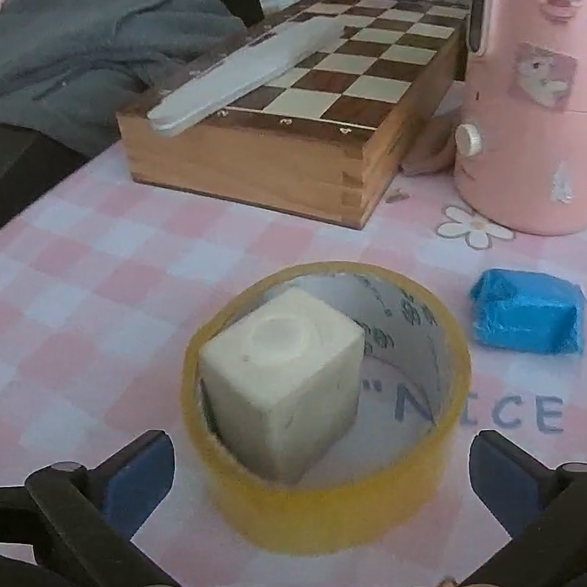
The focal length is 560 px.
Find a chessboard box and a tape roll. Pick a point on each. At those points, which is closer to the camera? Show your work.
Chessboard box: pixel (297, 162), depth ≈ 25.4 cm
Tape roll: pixel (412, 332), depth ≈ 18.5 cm
Compare the depths: 18.5 < 25.4
Answer: tape roll
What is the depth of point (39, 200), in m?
0.306
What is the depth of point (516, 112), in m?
0.224
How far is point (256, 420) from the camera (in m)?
0.142
